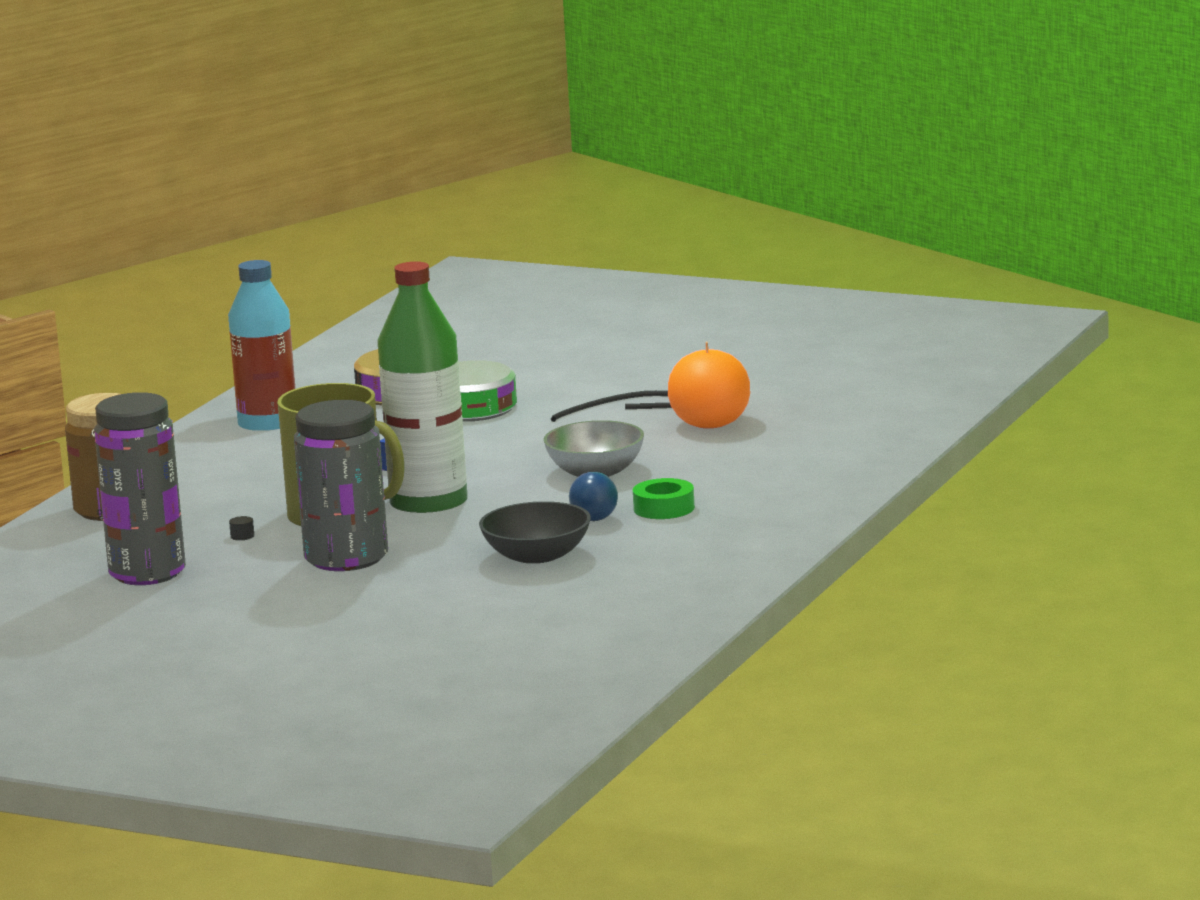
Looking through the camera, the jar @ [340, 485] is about 359 cm away.
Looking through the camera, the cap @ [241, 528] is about 371 cm away.
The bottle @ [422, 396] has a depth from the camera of 372 cm.
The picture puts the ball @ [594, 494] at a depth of 368 cm.
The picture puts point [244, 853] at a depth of 509 cm.
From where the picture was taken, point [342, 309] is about 717 cm away.
